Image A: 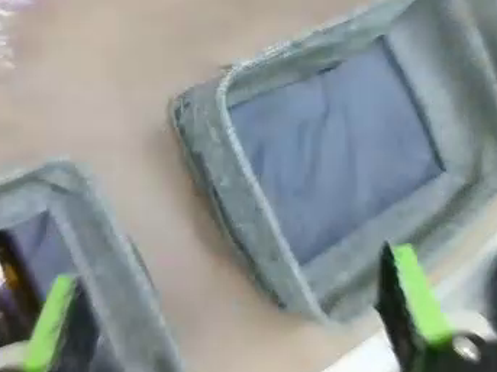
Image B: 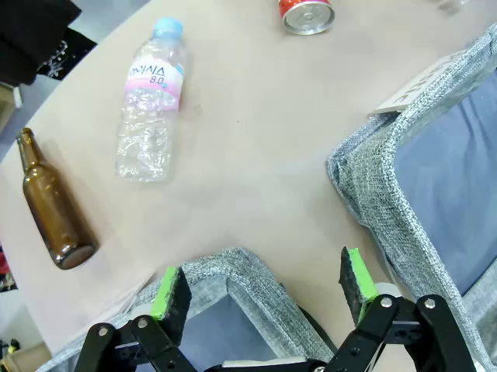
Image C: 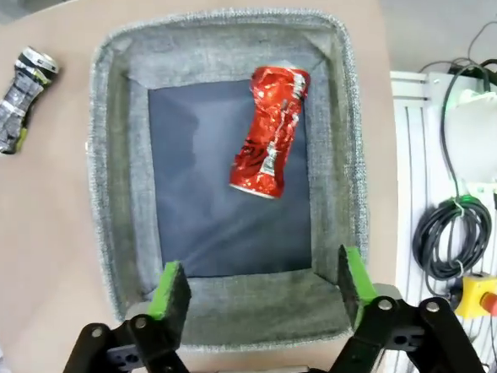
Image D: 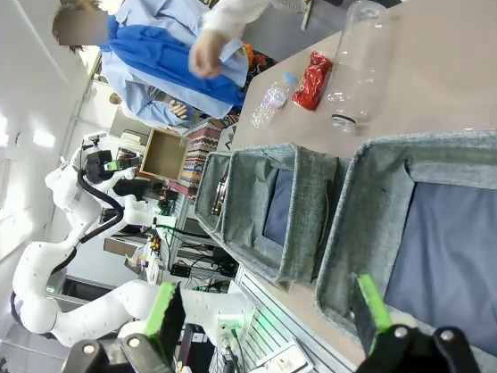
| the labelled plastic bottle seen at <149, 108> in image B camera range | 238 mm |
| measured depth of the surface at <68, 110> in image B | 305 mm |
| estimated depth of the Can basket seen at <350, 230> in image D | 387 mm |
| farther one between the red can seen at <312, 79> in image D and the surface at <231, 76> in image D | the surface at <231, 76> in image D |
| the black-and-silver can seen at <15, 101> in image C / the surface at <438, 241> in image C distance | 630 mm |
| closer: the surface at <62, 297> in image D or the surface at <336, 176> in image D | the surface at <336, 176> in image D |
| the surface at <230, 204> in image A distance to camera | 408 mm |
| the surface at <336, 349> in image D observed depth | 417 mm |
